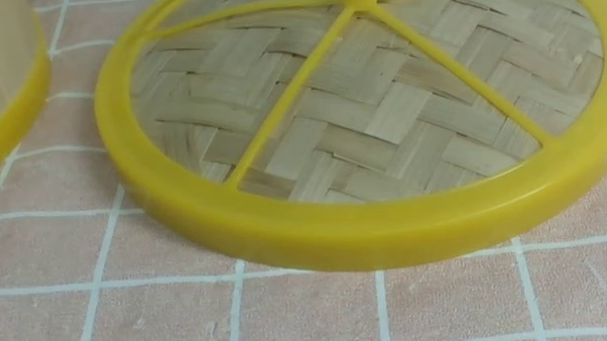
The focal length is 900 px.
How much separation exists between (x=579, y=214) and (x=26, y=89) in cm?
23.3

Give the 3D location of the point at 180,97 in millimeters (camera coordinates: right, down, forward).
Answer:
(-48, -28, 358)

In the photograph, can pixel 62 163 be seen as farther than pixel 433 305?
Yes

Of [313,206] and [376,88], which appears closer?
[313,206]

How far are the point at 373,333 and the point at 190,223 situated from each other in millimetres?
78

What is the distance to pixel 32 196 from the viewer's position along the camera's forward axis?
355 mm

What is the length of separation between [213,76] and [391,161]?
0.286 feet

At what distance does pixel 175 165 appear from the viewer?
1.087 ft

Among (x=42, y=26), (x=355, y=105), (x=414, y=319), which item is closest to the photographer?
(x=414, y=319)

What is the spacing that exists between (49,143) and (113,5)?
0.363 feet

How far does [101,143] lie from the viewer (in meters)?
0.38

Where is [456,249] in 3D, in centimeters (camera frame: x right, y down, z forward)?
(5.1, 2.6, 29.8)

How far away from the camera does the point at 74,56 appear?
0.43 m

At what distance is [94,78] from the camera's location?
0.42 m

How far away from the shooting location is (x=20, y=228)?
13.45 inches

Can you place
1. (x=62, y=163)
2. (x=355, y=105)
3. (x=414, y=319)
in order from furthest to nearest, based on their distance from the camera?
1. (x=62, y=163)
2. (x=355, y=105)
3. (x=414, y=319)

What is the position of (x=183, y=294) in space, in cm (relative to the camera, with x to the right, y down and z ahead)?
(-4.0, 4.2, 30.5)

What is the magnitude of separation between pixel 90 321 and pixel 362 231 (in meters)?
0.10

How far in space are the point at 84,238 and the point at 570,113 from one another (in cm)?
18.2

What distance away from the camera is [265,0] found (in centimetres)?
38.2

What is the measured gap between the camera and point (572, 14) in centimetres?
37.2

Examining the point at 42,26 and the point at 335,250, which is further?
the point at 42,26

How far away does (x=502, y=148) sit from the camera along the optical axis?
311mm
